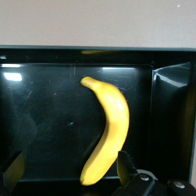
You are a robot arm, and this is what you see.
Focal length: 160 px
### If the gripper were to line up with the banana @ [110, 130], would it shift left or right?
Right.

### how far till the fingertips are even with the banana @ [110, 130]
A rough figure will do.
9 cm.

